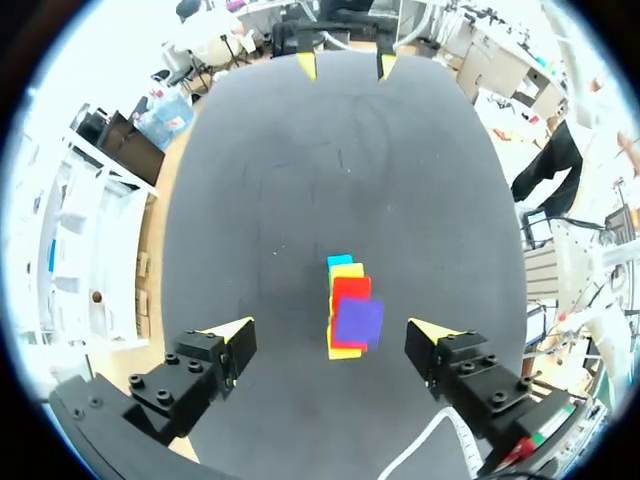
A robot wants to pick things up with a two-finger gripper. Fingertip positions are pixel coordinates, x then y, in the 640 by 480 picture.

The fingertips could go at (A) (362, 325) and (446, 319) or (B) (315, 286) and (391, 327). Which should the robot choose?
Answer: B

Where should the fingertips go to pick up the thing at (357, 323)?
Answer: [[320, 311], [388, 312]]

